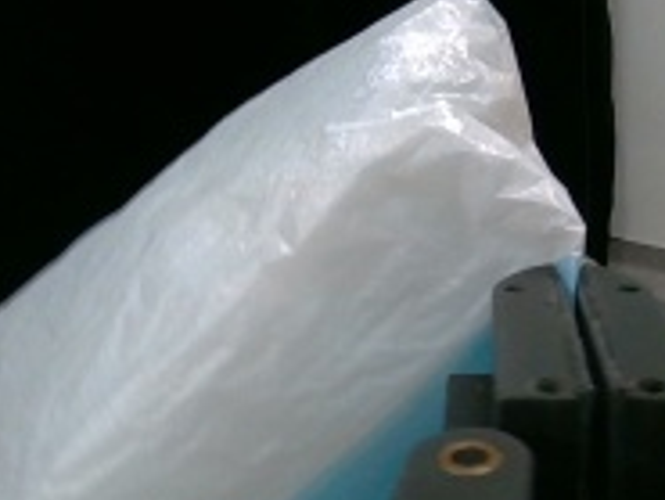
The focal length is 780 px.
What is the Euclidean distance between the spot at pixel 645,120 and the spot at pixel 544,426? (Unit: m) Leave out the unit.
1.940

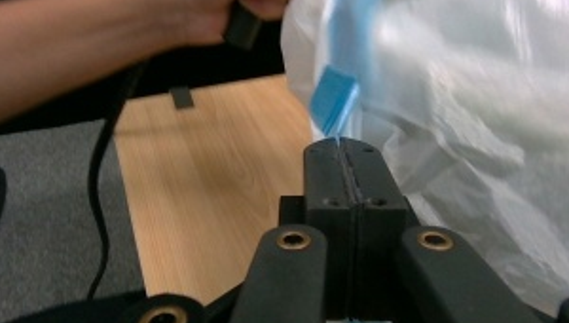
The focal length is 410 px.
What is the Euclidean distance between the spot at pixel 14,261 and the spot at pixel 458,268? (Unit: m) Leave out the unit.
1.284

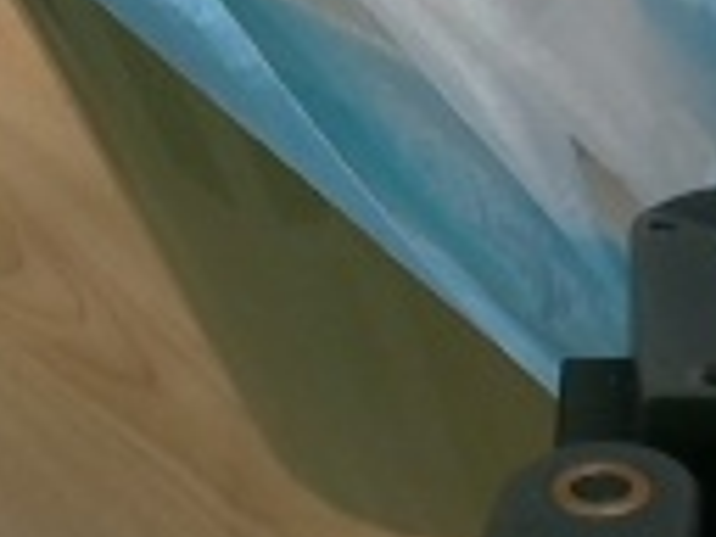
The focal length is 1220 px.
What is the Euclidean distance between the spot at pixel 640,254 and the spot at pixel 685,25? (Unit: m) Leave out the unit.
0.028

